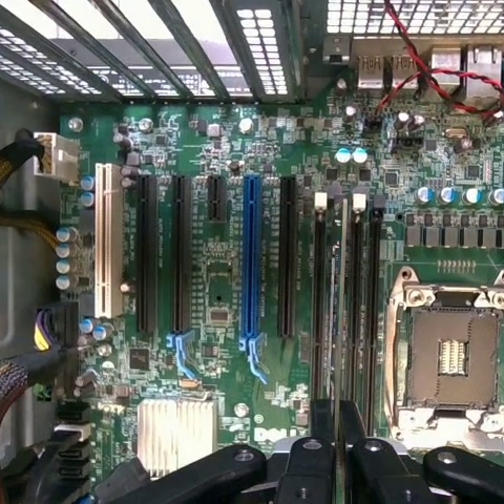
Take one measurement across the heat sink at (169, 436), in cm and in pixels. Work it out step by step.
True size ≈ 4.5 cm
Endpoints: (138, 436), (216, 436)
Apparent size = 216 - 138 = 78 px
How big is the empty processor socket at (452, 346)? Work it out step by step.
True size ≈ 5.8 cm
Endpoints: (451, 409), (454, 310)
Apparent size = √((454 - 451)² + (409 - 310)²) = 99 px
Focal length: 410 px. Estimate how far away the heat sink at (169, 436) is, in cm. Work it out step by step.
Depth = focal length · true size / apparent size = 410 · 4.5 / 78 = 23.7 cm
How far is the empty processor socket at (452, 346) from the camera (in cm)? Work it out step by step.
Depth = focal length · true size / apparent size = 410 · 5.8 / 99 = 24.0 cm
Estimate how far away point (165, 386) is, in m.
0.245
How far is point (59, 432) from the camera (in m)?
0.237
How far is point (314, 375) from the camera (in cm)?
23.9
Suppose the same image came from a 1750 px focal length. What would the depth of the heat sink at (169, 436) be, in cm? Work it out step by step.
Depth = focal length · true size / apparent size = 1750 · 4.5 / 78 = 101.0 cm
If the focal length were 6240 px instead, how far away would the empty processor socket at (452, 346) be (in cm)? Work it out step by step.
Depth = focal length · true size / apparent size = 6240 · 5.8 / 99 = 365.6 cm
